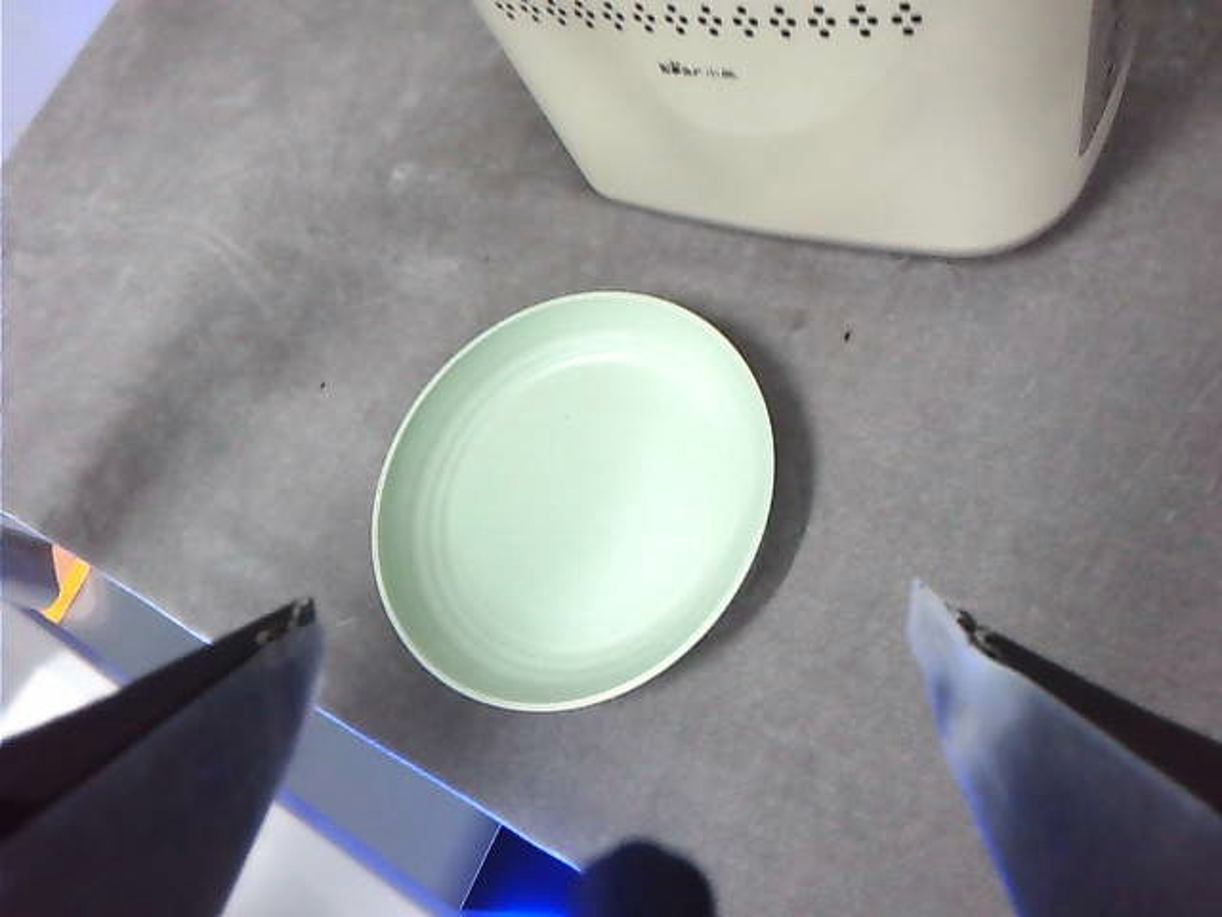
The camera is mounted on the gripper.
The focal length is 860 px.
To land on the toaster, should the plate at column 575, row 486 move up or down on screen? Up.
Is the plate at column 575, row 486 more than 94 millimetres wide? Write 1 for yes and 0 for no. 1
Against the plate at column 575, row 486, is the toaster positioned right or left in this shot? Right.
